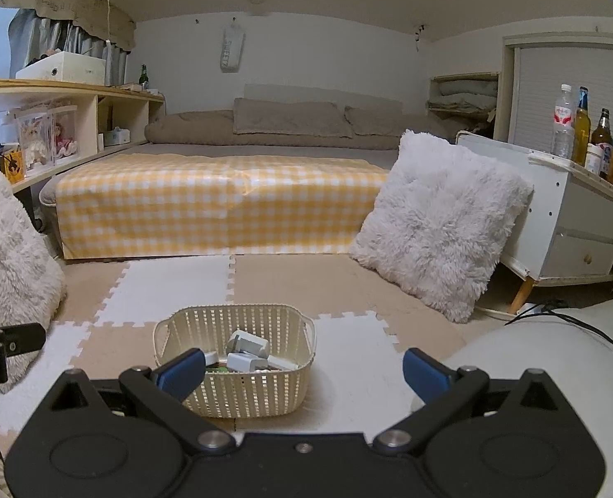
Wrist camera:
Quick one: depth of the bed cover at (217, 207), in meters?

0.718 m

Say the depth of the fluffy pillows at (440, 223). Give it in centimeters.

58.8 cm

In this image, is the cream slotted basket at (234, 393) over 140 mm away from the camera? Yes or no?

yes

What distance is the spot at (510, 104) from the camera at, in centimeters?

134.4 cm

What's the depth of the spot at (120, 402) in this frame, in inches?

2.9 in

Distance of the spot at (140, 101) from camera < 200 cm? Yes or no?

yes

